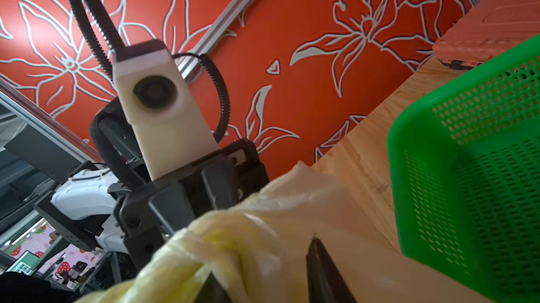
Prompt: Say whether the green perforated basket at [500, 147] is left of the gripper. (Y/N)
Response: N

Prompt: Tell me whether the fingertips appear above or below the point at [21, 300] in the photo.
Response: above

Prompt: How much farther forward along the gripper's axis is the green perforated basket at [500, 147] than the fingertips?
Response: 0.209 metres

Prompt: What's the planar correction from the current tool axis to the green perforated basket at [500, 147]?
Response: right by 0.309 metres; down by 0.084 metres

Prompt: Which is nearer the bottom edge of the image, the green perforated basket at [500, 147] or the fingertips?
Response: the fingertips

